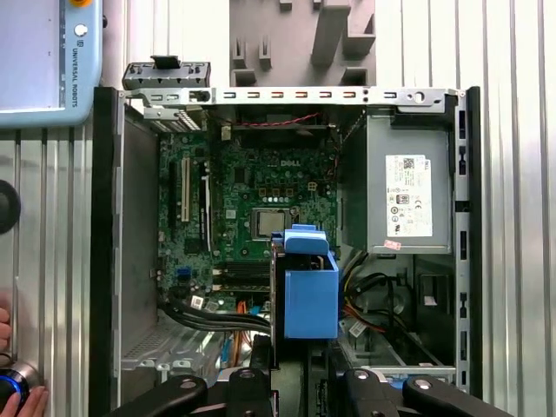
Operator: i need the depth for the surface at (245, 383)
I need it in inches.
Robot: 4.1 inches
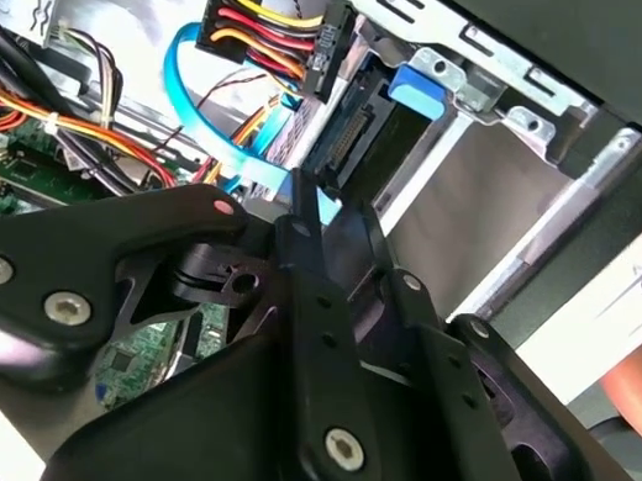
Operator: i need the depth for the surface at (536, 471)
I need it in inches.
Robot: 3.9 inches
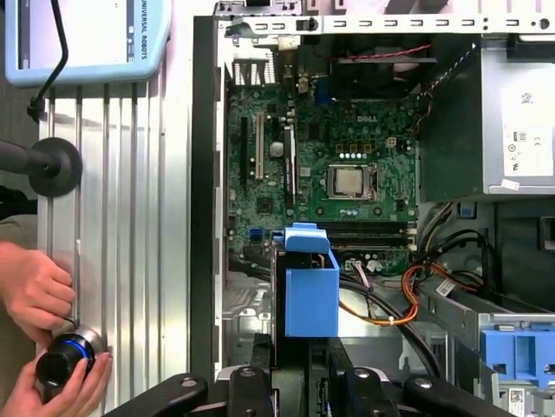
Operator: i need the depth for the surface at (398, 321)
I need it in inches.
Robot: 14.0 inches
